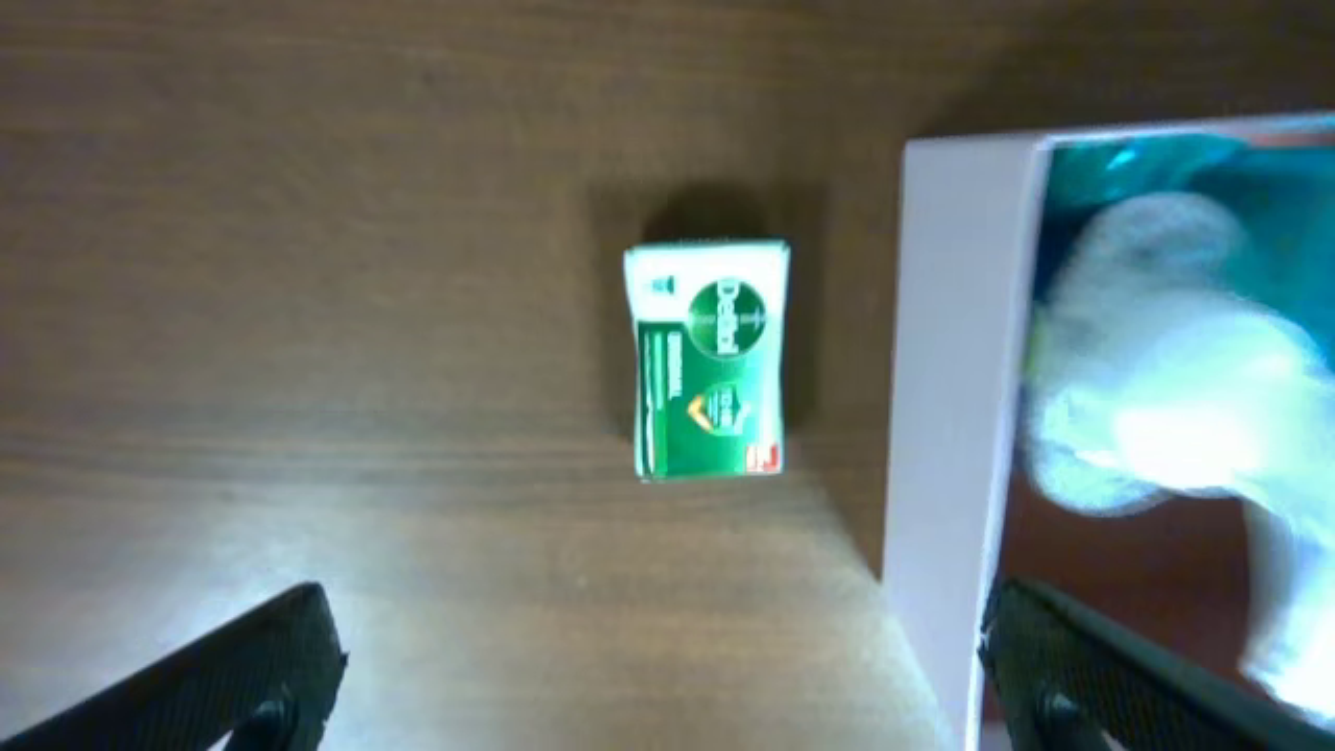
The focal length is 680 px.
**Question:** Determine the physical width of the green soap pack. Report lengths in centimetres. Round it. Answer in JSON.
**Answer:** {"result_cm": 5}

**Question:** The length of the green soap pack is what? Report lengths in centimetres. Round it. Answer in JSON.
**Answer:** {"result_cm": 9}

**Question:** please estimate depth for the green soap pack
Report lengths in centimetres. Round it. Answer in JSON.
**Answer:** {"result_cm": 23}

